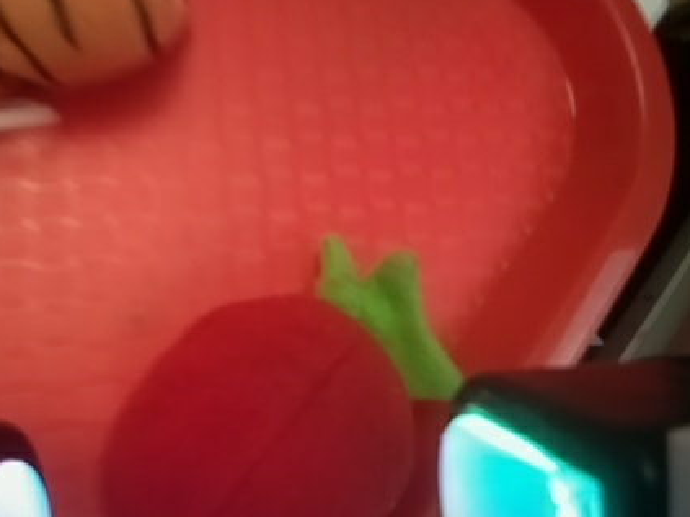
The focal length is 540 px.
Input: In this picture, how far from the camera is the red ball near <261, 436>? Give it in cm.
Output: 7.3 centimeters
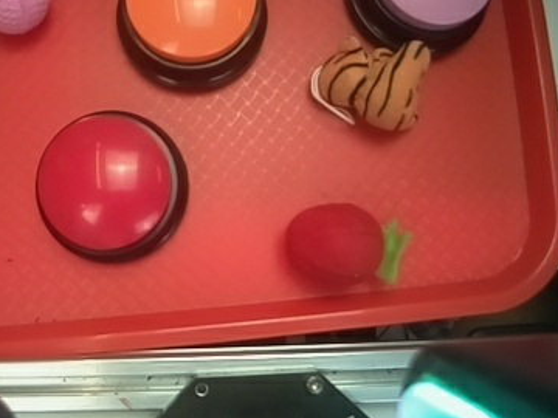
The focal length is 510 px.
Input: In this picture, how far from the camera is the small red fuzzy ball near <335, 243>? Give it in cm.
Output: 26.8 centimeters
